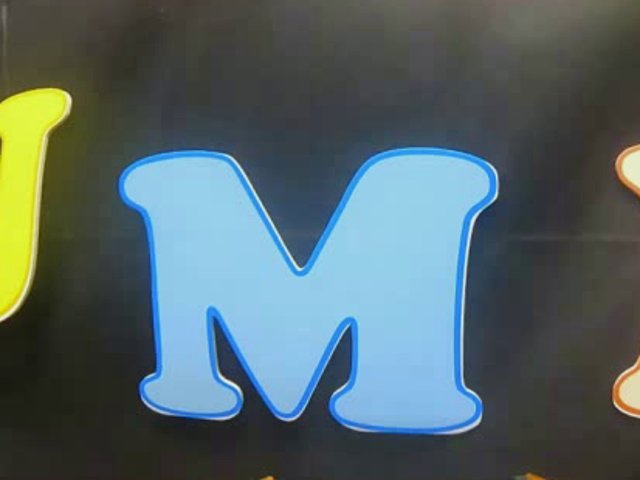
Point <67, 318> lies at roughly 0.457 m from the camera.
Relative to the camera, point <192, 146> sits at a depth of 0.443 m.
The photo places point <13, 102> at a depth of 0.475 m.
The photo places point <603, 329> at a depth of 0.371 m.
